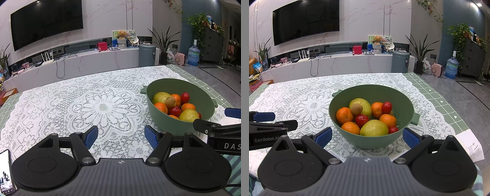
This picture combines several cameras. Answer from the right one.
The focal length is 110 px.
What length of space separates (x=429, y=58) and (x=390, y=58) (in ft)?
3.370

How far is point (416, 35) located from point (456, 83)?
3.781 ft

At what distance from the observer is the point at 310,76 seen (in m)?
1.580

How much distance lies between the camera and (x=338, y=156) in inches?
9.08

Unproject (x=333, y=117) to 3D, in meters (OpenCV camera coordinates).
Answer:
(-0.076, 0.035, 0.244)

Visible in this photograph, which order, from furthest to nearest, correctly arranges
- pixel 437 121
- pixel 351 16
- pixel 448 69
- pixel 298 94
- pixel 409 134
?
pixel 448 69
pixel 351 16
pixel 298 94
pixel 437 121
pixel 409 134

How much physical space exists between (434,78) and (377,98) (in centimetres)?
187.5

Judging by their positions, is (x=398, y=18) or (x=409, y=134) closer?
(x=409, y=134)

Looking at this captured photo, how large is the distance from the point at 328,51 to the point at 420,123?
1854mm

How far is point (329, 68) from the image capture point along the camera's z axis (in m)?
1.572

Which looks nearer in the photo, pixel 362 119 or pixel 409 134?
pixel 409 134

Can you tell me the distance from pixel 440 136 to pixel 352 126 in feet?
0.814

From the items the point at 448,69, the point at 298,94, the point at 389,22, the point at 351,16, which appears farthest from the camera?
the point at 448,69

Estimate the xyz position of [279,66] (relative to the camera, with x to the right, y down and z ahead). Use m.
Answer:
(-1.485, -0.584, 1.409)

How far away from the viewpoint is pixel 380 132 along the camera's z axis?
0.731 ft

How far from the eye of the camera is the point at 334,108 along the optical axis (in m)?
0.270

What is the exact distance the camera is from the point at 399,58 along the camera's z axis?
140.5cm

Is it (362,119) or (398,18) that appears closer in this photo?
(362,119)

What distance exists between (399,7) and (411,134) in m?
2.092

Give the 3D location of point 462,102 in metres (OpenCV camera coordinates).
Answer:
(1.293, 0.012, 1.131)

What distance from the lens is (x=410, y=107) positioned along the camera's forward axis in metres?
0.259

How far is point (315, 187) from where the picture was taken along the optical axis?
3.4cm

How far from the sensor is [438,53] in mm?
1895
